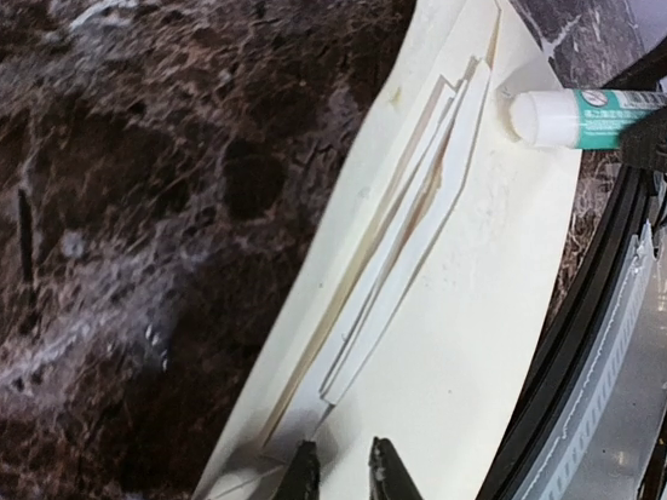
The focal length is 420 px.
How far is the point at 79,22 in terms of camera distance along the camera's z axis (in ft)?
0.21

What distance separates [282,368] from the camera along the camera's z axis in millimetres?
93

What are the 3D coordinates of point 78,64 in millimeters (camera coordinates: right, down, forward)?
(-50, -36, 65)

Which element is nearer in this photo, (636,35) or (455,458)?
(455,458)

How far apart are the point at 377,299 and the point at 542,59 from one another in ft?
0.53

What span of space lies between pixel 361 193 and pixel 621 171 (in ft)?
0.89

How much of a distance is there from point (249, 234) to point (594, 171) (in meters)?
0.23

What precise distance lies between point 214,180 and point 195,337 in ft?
0.11

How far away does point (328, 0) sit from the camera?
0.10 metres

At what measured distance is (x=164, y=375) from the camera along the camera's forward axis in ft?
0.25

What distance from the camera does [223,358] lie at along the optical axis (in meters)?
0.09

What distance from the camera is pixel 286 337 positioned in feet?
0.31

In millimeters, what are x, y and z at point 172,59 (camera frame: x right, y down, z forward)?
(-34, -40, 77)

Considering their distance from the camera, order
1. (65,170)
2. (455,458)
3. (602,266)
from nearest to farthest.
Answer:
(65,170) → (455,458) → (602,266)

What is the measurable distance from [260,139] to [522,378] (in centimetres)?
14.5

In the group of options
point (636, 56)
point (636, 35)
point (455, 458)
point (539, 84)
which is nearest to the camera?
point (455, 458)

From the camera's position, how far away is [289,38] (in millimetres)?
93

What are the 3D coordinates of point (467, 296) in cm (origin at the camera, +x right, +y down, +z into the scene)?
(4.5, 1.6, 13.4)

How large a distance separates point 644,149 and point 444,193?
0.272 ft

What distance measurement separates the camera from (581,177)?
0.673 feet

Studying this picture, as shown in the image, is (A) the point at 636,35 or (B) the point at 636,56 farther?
(A) the point at 636,35

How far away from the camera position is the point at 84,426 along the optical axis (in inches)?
2.62

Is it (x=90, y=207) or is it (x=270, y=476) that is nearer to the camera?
(x=90, y=207)
